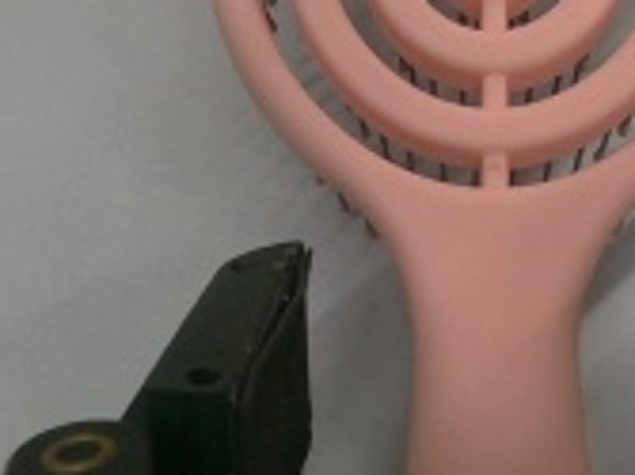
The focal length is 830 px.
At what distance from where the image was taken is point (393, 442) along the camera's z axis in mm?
117

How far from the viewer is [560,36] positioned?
101 millimetres

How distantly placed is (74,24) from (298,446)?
0.086 metres

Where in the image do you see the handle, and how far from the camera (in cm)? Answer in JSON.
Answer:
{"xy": [496, 431], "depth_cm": 9.1}

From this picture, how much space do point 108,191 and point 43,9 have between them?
0.035 meters

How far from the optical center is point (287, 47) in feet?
0.446

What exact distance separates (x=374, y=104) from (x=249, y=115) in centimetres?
3.6

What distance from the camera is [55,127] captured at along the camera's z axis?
13.6 cm

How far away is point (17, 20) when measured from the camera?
143 mm

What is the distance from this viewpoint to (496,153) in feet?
0.332

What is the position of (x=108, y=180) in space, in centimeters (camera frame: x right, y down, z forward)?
(-3.2, -0.9, 13.3)

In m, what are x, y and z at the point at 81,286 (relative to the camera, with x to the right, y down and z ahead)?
(-0.035, 0.007, 0.128)

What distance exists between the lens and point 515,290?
97mm

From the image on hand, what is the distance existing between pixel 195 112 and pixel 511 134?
0.056 metres

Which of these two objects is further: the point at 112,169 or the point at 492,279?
the point at 112,169

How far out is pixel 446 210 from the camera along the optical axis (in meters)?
0.101

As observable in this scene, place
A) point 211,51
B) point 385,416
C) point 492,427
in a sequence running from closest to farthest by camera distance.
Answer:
point 492,427
point 385,416
point 211,51

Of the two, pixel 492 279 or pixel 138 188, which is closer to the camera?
pixel 492 279
